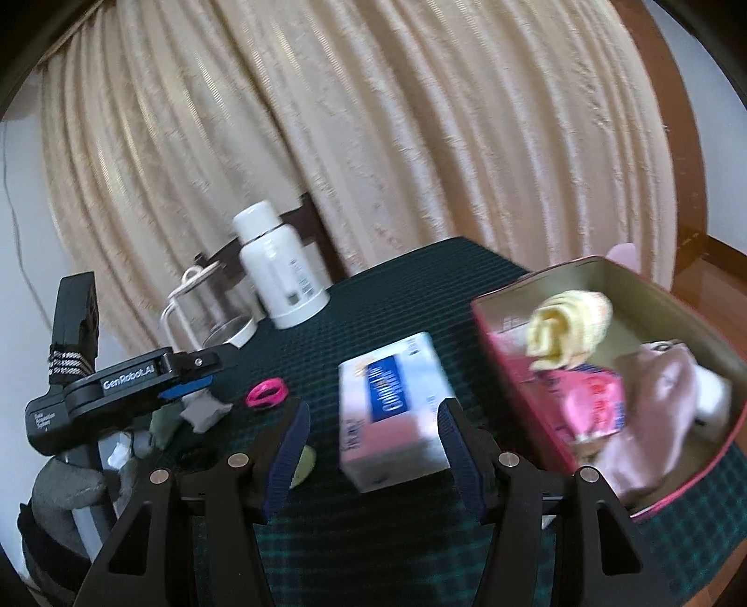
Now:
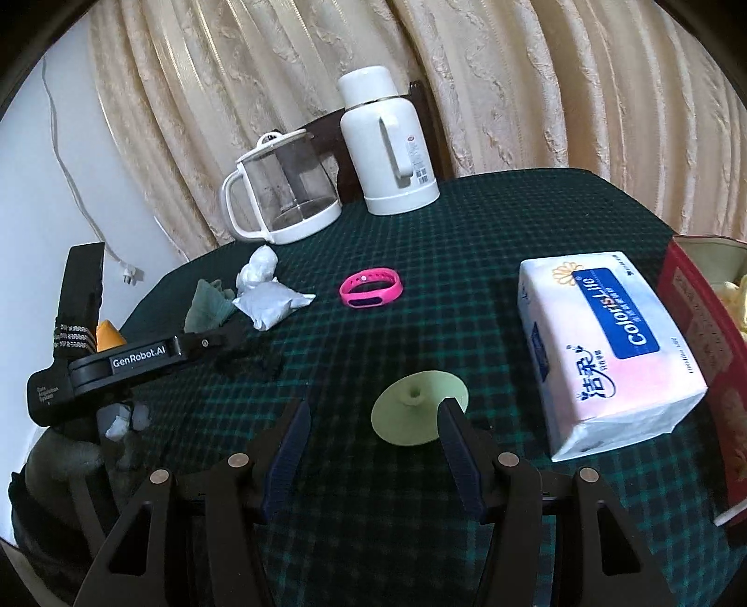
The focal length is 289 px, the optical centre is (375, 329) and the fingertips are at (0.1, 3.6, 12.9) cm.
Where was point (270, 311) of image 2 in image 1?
[204, 419]
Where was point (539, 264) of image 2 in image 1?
[348, 364]
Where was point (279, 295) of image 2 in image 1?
[210, 406]
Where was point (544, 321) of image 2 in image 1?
[341, 406]
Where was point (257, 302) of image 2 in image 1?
[197, 413]
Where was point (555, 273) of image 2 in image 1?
[354, 369]
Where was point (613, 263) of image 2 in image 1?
[403, 347]
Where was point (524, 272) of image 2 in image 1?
[341, 372]
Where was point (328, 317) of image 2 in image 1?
[241, 420]
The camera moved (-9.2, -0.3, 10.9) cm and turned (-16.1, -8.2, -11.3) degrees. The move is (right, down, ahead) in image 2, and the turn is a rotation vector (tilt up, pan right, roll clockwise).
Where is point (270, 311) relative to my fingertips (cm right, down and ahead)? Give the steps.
Match in image 1: (204, 419)
Lens distortion: too large to triangulate
Depth by eye ≈ 26.4 cm
Right of the camera ≈ -10.1 cm
Down from the camera ≈ -1.7 cm
Offset = (right, down, depth) - fingertips = (-10.1, -1.7, 26.4) - (0.1, 3.6, 12.9) = (-10.2, -5.3, 13.5) cm
Between the fingers? no
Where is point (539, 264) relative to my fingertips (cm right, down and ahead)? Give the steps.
Match in image 1: (348, 364)
Lens distortion: too large to triangulate
Depth by eye ≈ 16.4 cm
Right of the camera ≈ 10.8 cm
Down from the camera ≈ -4.3 cm
Offset = (right, down, depth) - fingertips = (10.8, -4.3, 16.4) - (0.1, 3.6, 12.9) = (10.7, -7.9, 3.5) cm
Between the fingers? no
